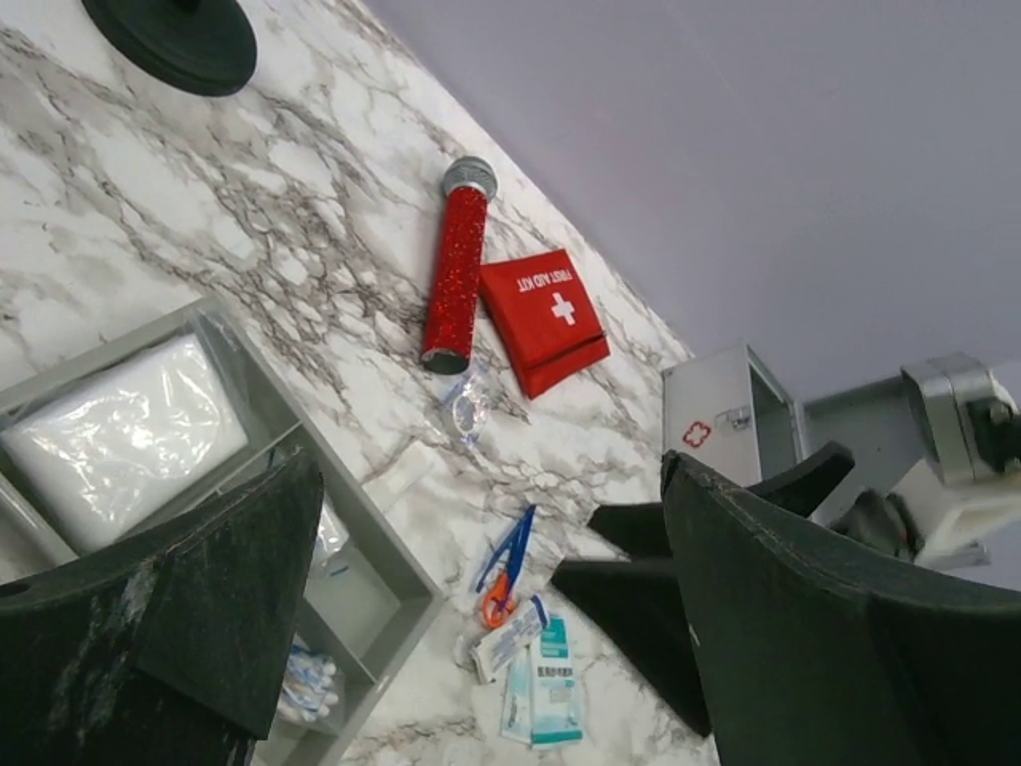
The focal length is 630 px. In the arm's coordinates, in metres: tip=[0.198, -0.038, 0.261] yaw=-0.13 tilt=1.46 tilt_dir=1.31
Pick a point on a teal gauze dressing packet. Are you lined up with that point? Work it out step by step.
Teal gauze dressing packet: pixel (554, 685)
Going straight down, the gripper lands at: (116, 611)
Gap right in the picture: about 0.322 m
Gap up in the picture: about -0.012 m
Picture right, in the arm's axes = (cos(yaw), sin(yaw)) = (cos(-0.13), sin(-0.13)) = (0.992, -0.130)
Picture up, in the arm's axes = (-sin(yaw), cos(yaw)) = (0.130, 0.992)
Move = gap right * picture right + gap up * picture up = 0.322 * (0.992, -0.130) + (-0.012) * (0.130, 0.992) = (0.318, -0.054) m
Goal = tip + move = (0.198, -0.038) + (0.318, -0.054) = (0.516, -0.092) m
Distance to move = sqrt(0.318^2 + (-0.054)^2) = 0.323 m
Lined up (within 0.02 m)? 0.323 >= 0.02, so no
